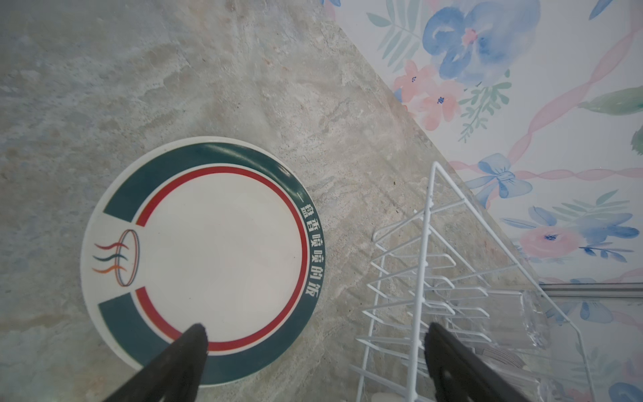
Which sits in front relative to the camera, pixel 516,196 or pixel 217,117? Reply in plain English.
Of pixel 516,196 and pixel 217,117, the shallower in depth is pixel 217,117.
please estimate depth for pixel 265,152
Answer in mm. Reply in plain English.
The estimated depth of pixel 265,152 from the camera is 223 mm.
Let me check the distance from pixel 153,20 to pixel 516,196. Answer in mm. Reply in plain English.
In the real scene, pixel 153,20 and pixel 516,196 are separated by 732 mm, point to point.
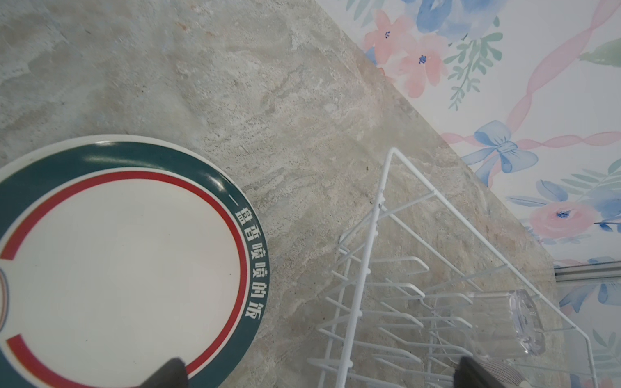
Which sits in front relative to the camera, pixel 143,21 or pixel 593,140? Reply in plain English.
Of pixel 143,21 and pixel 593,140, the shallower in depth is pixel 143,21.
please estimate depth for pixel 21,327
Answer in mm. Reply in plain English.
The estimated depth of pixel 21,327 from the camera is 155 mm.
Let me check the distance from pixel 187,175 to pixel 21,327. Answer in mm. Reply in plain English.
In the real scene, pixel 187,175 and pixel 21,327 are separated by 126 mm, point to point.
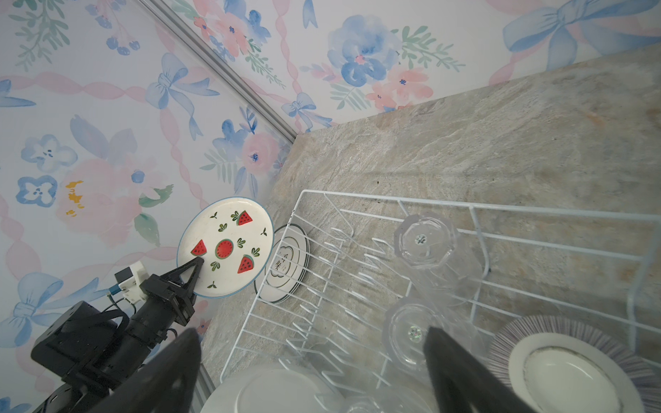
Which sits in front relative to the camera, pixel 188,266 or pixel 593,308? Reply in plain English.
Of pixel 188,266 and pixel 593,308, the shallower in depth is pixel 593,308.
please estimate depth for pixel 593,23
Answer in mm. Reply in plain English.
The estimated depth of pixel 593,23 from the camera is 337 mm.
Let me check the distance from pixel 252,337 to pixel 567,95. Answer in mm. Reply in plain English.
In the real scene, pixel 252,337 and pixel 567,95 are separated by 681 mm, point to point.
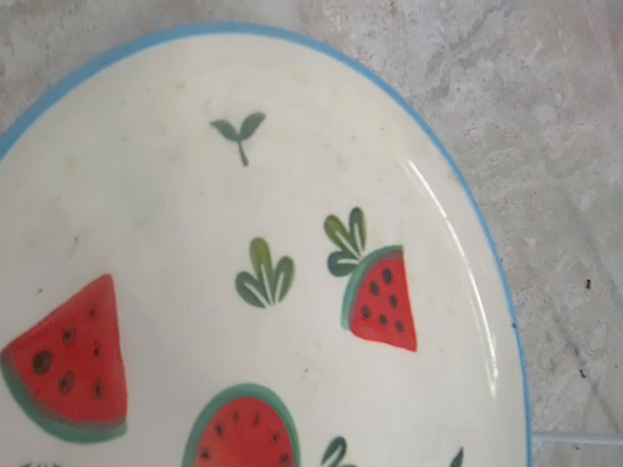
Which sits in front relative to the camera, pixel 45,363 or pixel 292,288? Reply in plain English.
Of pixel 45,363 and pixel 292,288, the shallower in depth is pixel 45,363.
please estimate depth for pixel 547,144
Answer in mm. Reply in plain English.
The estimated depth of pixel 547,144 from the camera is 360 mm.
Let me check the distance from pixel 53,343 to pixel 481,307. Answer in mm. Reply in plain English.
In the real scene, pixel 53,343 and pixel 481,307 are separated by 152 mm, point to point.
